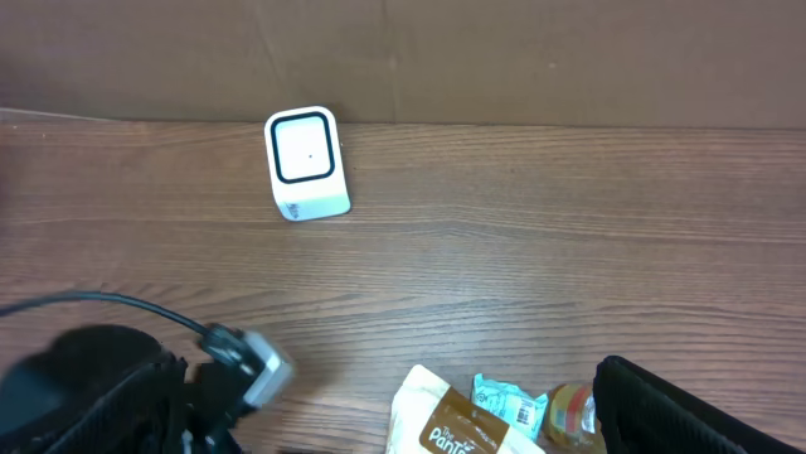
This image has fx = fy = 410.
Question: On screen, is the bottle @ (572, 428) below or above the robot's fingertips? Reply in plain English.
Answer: The bottle @ (572, 428) appears below the robot's fingertips in the camera image.

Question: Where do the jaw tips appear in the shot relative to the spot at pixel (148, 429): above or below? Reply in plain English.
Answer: In the shot, the jaw tips are above the spot at pixel (148, 429).

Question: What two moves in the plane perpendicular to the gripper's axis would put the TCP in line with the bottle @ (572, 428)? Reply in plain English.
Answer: Go 6.0 inches to the right and 9.6 inches down.

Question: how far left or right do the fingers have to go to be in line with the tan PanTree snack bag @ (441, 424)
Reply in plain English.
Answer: About 1.6 inches to the right.

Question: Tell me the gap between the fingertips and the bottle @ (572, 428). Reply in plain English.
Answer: Around 13.4 inches, I'd say.

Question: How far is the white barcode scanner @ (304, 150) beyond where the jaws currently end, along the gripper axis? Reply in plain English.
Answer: About 16.6 inches.

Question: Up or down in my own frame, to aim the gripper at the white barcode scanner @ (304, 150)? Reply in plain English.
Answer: Shift down.

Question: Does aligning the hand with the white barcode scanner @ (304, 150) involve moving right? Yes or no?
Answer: No

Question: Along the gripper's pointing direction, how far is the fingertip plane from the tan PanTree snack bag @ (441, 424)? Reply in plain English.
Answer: It's 8.4 inches.

